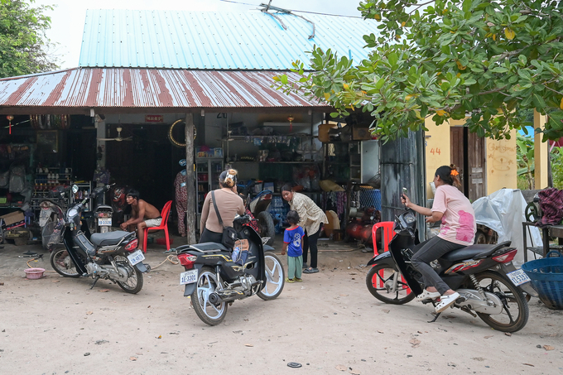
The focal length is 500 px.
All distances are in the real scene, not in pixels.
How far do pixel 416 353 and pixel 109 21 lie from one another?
12.0 m

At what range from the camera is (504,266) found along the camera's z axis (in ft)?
15.3

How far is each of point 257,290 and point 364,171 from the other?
259 inches

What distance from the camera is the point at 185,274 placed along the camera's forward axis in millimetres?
4816

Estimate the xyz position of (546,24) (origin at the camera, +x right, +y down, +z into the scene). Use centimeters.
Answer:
(209, -129, 396)

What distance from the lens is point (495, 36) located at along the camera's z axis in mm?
4289

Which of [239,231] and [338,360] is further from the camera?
[239,231]

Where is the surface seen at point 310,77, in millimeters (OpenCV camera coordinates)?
(356, -1333, 6066)

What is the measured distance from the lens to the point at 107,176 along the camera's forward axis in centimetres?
1095

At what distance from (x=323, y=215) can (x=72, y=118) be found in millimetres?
7291

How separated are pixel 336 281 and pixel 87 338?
3.80 meters

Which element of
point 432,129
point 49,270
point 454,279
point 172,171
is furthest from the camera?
point 172,171

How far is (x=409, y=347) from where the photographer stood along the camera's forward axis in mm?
4258

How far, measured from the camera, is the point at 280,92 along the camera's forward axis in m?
9.29

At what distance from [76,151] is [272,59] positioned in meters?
5.26

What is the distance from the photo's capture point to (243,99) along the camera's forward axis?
28.4 ft

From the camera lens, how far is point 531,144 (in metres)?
15.1

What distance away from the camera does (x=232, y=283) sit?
5211 mm

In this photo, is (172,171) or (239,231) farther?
(172,171)

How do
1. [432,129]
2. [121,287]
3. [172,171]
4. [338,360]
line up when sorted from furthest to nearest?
[172,171], [432,129], [121,287], [338,360]

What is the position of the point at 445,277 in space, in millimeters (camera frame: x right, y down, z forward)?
(1625, 892, 4957)

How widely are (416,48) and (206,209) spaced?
2851 mm

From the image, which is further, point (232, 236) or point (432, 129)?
point (432, 129)
